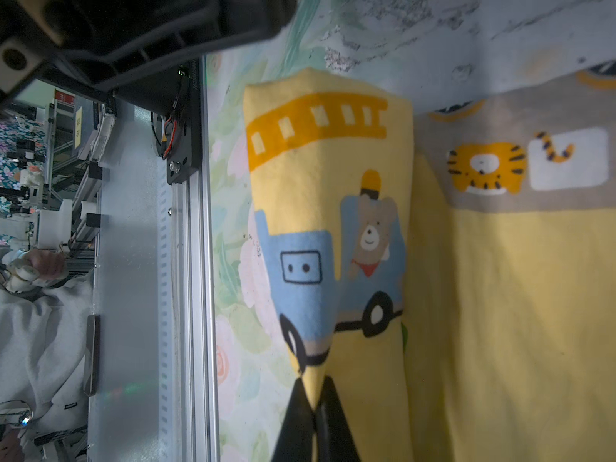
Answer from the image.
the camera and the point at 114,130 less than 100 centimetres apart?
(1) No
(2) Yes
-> 2
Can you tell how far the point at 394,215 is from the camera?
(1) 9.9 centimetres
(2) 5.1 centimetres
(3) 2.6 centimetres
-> 1
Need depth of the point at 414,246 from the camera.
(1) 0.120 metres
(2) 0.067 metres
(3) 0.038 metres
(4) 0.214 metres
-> 1
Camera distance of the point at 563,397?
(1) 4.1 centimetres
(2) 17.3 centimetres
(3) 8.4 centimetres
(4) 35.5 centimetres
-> 3
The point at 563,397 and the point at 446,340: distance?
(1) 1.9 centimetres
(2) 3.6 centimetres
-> 2
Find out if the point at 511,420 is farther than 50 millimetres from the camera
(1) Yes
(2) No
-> 1
